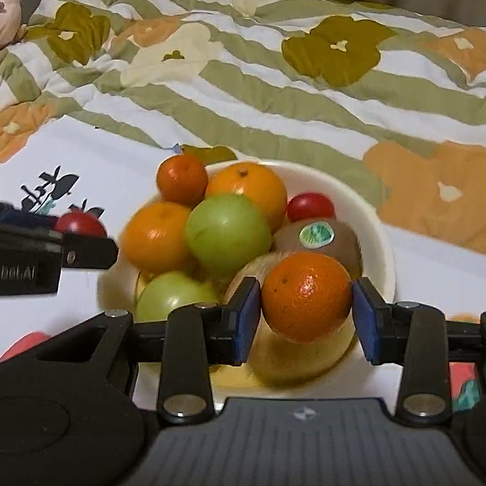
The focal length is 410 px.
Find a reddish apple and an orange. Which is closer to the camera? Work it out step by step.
Reddish apple: pixel (310, 205), depth ≈ 29.4 cm
Orange: pixel (307, 289), depth ≈ 13.2 cm
Compare the depths: 13.2 < 29.4
Closer to the camera: orange
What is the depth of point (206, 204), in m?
0.242
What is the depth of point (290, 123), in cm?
72.5
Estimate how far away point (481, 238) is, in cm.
52.5
